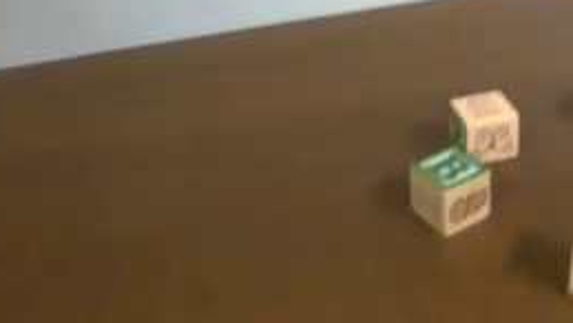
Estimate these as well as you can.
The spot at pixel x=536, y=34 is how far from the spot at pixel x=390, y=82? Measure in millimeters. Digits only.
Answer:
127
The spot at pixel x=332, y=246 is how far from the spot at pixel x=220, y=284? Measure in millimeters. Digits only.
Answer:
64
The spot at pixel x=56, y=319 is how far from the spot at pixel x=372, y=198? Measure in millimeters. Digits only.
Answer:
188
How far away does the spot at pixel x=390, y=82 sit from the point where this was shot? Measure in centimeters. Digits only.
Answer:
52.6
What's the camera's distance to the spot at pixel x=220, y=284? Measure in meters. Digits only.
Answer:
0.384
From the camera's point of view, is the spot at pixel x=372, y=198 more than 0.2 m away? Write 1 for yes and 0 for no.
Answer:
1
